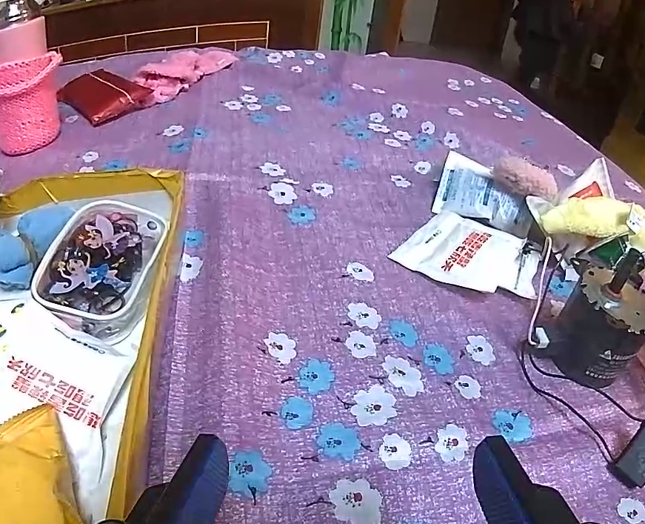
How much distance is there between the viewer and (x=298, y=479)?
0.184 metres

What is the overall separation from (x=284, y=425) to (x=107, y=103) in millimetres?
452

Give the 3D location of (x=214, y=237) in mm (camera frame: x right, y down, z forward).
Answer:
(-75, -18, 312)

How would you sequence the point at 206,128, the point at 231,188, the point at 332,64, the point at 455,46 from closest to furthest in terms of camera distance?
the point at 231,188 → the point at 206,128 → the point at 332,64 → the point at 455,46

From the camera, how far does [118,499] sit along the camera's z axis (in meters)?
0.128

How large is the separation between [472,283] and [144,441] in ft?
0.722

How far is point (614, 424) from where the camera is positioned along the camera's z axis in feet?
0.708

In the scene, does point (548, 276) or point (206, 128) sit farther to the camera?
point (206, 128)

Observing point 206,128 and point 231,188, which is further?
point 206,128

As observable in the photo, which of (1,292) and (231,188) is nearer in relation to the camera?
(1,292)

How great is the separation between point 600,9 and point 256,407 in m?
3.788

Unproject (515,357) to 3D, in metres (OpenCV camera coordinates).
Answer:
(0.117, 0.056, 0.256)

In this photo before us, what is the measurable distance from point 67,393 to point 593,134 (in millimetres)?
2824

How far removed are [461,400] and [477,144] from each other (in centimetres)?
35.3

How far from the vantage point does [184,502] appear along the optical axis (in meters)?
0.080

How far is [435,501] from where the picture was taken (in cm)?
17.9

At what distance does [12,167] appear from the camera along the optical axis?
15.49 inches

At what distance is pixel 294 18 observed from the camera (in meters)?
1.175

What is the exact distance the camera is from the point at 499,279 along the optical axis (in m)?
0.296

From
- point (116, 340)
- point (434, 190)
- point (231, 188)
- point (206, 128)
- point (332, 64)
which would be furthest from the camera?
point (332, 64)

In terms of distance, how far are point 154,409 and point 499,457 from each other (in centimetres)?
16.5

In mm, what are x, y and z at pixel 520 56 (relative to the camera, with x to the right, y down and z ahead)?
(1461, -1612, 2990)

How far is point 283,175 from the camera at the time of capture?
1.296ft
